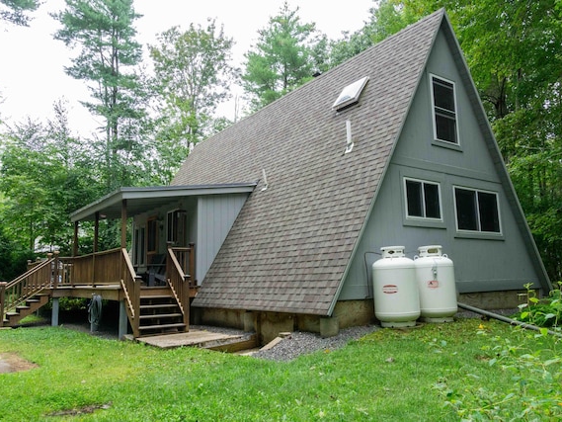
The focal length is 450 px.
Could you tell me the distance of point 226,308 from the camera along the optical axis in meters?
9.02

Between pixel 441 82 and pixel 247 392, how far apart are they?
8175 millimetres

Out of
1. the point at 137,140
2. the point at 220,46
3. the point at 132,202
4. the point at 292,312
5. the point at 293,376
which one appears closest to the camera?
the point at 293,376

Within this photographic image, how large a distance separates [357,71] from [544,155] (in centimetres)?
563

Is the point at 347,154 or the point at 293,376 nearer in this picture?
the point at 293,376

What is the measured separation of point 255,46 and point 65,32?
11.4 m

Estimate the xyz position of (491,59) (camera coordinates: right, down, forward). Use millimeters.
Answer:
(6608, -4746, 14096)

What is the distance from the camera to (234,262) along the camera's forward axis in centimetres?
990

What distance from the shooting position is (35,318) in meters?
14.4

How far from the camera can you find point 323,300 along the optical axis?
22.9 ft

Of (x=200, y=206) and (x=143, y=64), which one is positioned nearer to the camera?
(x=200, y=206)

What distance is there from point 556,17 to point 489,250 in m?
9.07

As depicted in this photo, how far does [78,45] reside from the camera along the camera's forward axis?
73.5 ft

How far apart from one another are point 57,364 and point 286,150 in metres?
7.02

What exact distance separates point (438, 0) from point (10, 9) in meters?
15.5

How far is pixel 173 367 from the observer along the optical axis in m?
5.91

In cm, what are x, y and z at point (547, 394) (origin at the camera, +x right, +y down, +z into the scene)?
(128, 88, 214)

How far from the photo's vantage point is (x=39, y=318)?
1434 cm

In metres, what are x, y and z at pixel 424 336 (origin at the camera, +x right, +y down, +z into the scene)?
(2.21, 1.93, 6.93)

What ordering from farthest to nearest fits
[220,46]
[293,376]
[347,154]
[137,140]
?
1. [220,46]
2. [137,140]
3. [347,154]
4. [293,376]

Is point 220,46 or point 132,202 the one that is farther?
point 220,46

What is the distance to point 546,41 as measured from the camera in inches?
552

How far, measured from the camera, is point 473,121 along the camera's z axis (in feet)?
34.4
